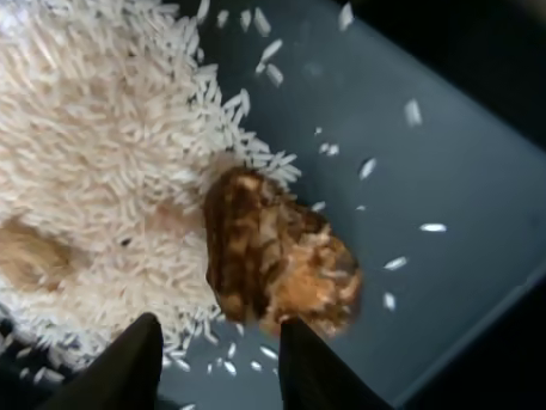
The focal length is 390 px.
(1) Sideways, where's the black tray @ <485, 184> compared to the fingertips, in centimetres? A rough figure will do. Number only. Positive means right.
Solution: 8
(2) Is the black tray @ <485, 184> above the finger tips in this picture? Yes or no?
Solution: yes
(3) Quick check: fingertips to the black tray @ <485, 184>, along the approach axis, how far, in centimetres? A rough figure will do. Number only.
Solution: 3
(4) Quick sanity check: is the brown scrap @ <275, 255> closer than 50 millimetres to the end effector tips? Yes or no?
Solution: yes
